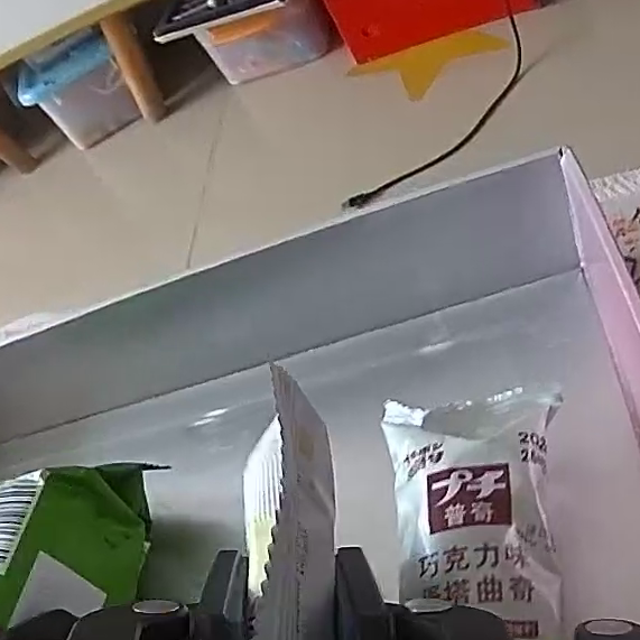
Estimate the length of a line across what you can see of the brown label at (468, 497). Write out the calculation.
Actual size ≈ 1.8 cm
Endpoints: (426, 502), (510, 494)
Apparent size = √((510 − 426)² + (502 − 494)²) = 84 px
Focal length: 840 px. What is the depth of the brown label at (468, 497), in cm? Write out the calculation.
Depth = focal length × actual size ÷ apparent size = 840 × 1.8 ÷ 84 = 18.0 cm
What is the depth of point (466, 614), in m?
0.092
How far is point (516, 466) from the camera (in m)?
0.172
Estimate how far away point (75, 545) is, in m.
0.198
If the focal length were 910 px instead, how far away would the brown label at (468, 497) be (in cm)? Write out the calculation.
Depth = focal length × actual size ÷ apparent size = 910 × 1.8 ÷ 84 = 19.5 cm
